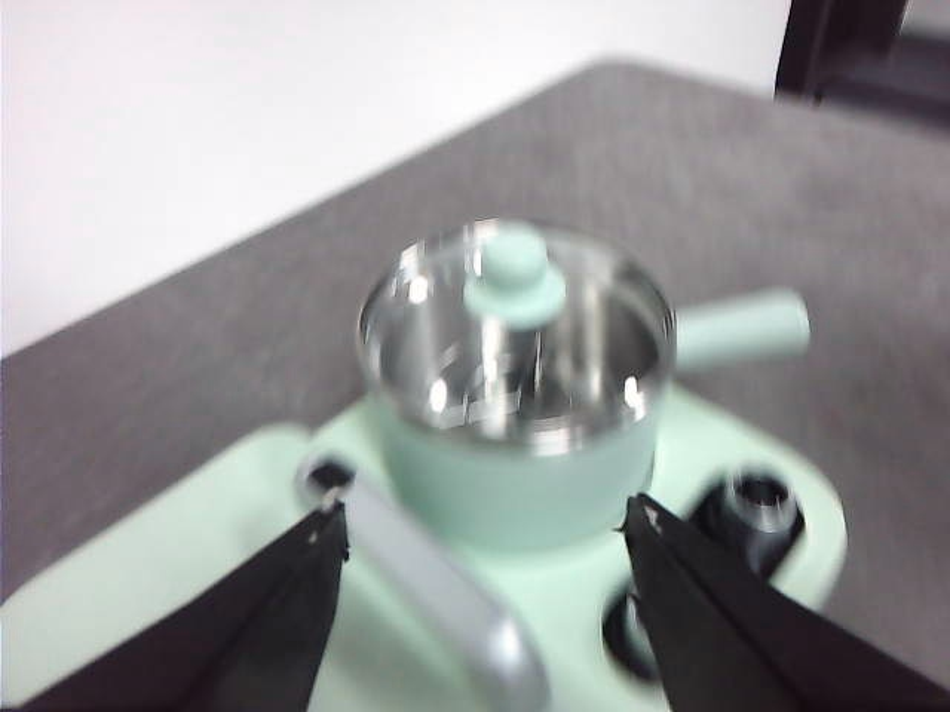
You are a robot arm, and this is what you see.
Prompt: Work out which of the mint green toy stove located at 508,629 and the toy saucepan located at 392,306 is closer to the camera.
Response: mint green toy stove

